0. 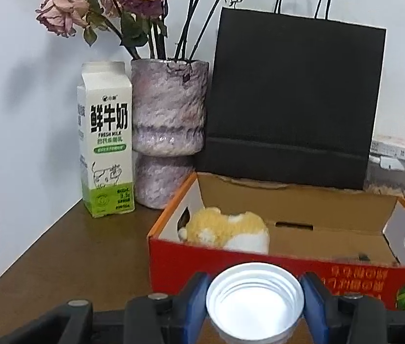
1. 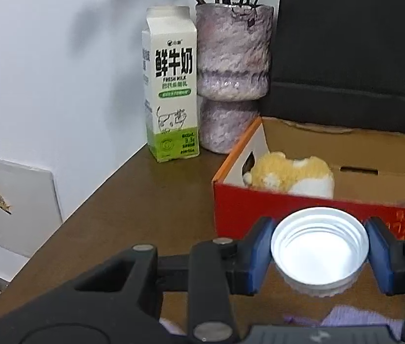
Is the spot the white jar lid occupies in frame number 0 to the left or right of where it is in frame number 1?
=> left
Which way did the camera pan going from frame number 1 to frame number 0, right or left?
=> right
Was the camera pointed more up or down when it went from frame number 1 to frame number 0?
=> up
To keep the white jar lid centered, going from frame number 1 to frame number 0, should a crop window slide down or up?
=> down
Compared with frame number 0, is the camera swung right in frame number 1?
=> no
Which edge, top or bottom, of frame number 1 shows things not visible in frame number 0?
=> bottom
